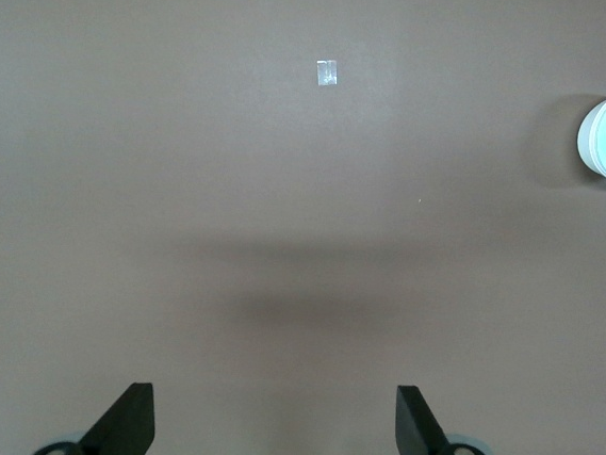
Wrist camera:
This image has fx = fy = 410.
[INFO] front-most of the surface at (191, 19), the surface at (311, 407): The surface at (191, 19).
[INFO] depth to the surface at (531, 152): 55 cm.
[INFO] measured depth of the surface at (109, 377): 63 cm.
